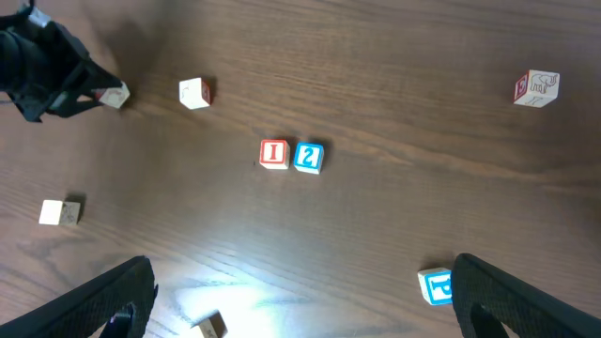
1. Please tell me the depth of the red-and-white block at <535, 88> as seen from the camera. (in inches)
Around 13.1 in.
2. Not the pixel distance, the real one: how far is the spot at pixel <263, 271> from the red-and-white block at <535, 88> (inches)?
Around 14.7 in, point to point.
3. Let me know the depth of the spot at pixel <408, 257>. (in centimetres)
The spot at pixel <408, 257> sits about 34.6 cm away.
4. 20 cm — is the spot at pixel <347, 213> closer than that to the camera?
No
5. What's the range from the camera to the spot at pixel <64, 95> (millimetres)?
The camera is 339 mm from the spot at pixel <64, 95>.
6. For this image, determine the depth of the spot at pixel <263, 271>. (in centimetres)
I'd estimate 36.8 cm.
